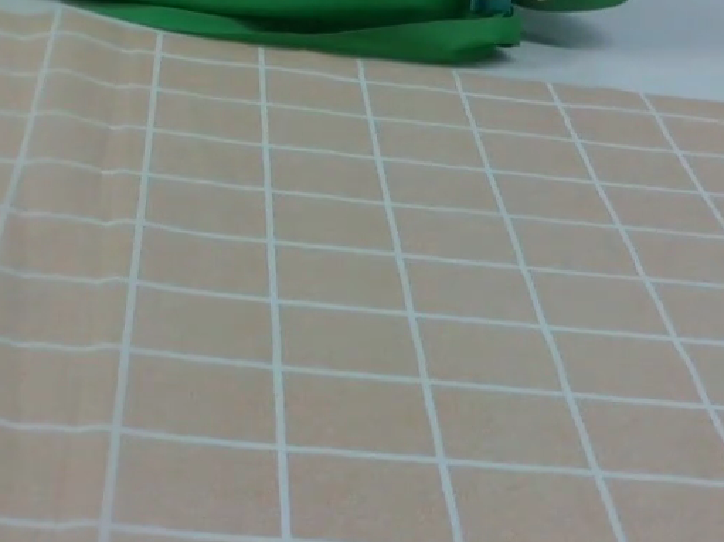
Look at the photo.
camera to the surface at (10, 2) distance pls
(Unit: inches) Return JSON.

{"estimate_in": 24.0}

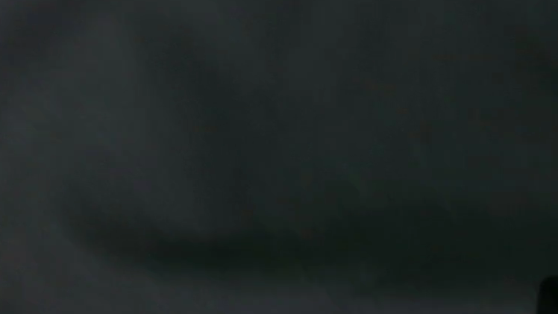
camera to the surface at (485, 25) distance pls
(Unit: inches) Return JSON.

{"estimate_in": 7.4}

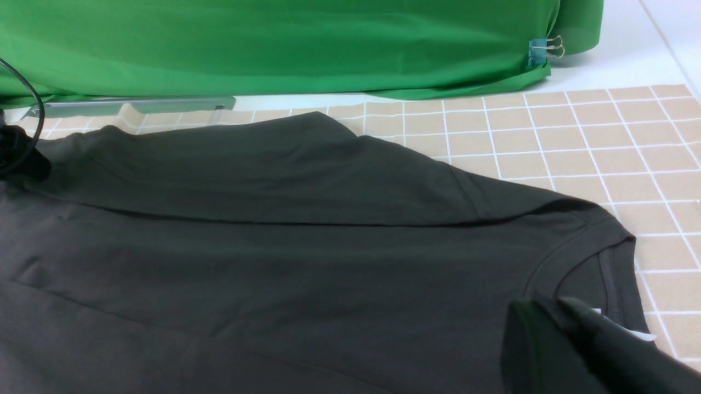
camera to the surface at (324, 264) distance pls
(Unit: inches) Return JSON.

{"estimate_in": 17.6}

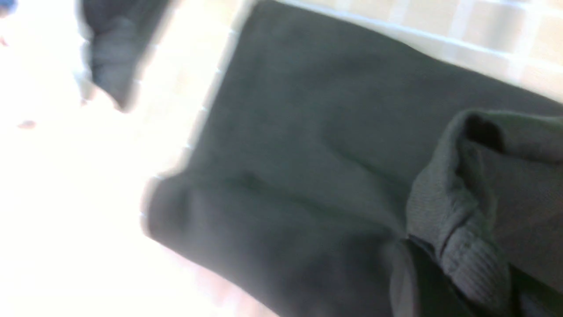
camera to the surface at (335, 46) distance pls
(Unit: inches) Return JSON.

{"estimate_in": 13.2}

